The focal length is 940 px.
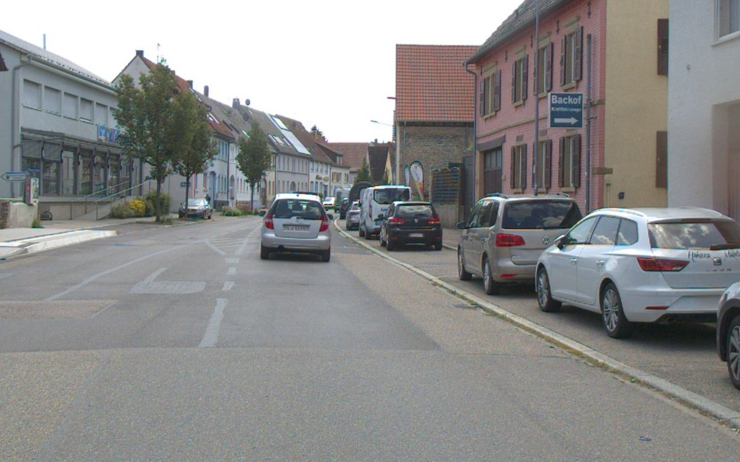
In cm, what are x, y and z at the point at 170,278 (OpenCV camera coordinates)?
(-366, 83, 1724)

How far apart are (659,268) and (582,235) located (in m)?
2.30

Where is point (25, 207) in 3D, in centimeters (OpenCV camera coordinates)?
(-1443, -94, 3907)

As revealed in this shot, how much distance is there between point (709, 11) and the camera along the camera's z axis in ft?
66.2

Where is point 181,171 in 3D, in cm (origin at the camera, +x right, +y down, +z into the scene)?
(-1267, -385, 6298)

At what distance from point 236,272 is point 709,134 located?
33.8 feet

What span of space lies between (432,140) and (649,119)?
4364cm

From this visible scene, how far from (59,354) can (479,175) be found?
33975 millimetres

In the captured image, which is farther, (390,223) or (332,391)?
(390,223)

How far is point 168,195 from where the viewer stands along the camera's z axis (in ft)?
215

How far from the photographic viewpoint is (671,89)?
22.1 meters

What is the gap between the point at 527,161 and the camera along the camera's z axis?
112 feet

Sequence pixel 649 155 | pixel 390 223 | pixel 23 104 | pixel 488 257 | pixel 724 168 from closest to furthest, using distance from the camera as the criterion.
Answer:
pixel 488 257 < pixel 724 168 < pixel 649 155 < pixel 390 223 < pixel 23 104

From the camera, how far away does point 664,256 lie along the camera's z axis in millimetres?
10418

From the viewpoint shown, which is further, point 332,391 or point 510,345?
point 510,345

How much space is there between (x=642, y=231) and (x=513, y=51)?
86.1 feet

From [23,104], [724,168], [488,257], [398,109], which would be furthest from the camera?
[398,109]

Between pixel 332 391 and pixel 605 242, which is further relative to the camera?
pixel 605 242

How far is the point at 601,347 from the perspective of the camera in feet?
33.8

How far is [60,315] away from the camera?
12.0 meters

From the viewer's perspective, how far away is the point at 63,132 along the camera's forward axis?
174 feet

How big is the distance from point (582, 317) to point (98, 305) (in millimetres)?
6639

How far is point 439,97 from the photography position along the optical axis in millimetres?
71491
